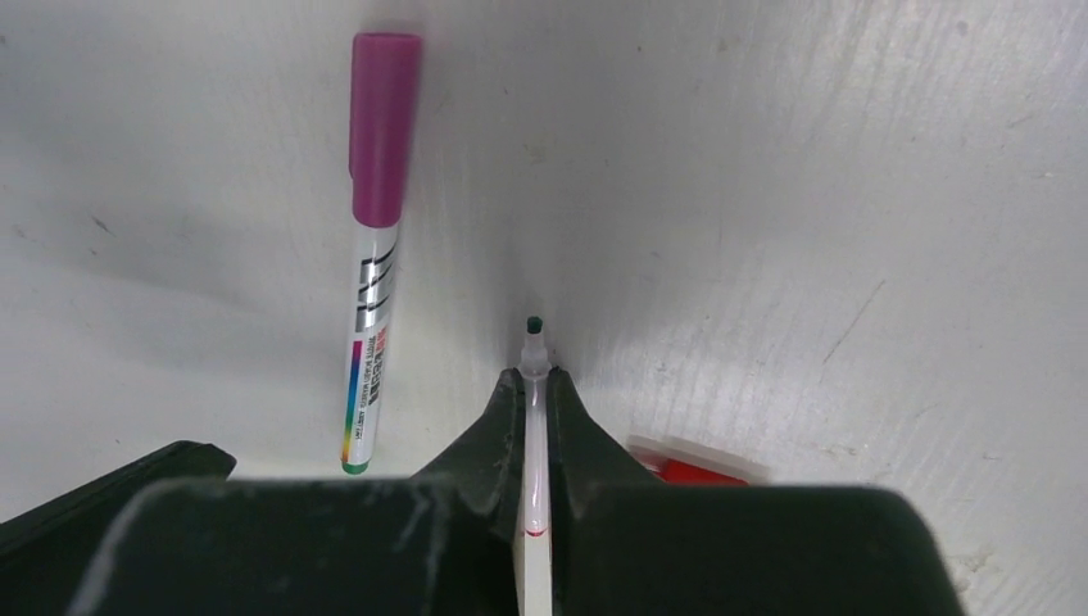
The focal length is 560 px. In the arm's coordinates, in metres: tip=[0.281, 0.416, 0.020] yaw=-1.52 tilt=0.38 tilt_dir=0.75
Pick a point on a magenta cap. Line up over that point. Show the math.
Magenta cap: at (386, 54)
Spot straight below the gripper: (541, 375)
Error right in the picture ~ -0.026 m
Error up in the picture ~ 0.080 m
Picture right, in the arm's axes = (cos(yaw), sin(yaw)) = (cos(-1.52), sin(-1.52)) = (0.051, -0.999)
Picture up, in the arm's axes = (-sin(yaw), cos(yaw)) = (0.999, 0.051)
Move = error right * picture right + error up * picture up = -0.026 * (0.051, -0.999) + 0.080 * (0.999, 0.051) = (0.079, 0.030) m
New position = tip + move = (0.281, 0.416) + (0.079, 0.030) = (0.360, 0.446) m
Distance to move = sqrt(0.079**2 + 0.030**2) = 0.085 m
Lined up before moving (within 0.02 m)? 0.085 >= 0.02, so no
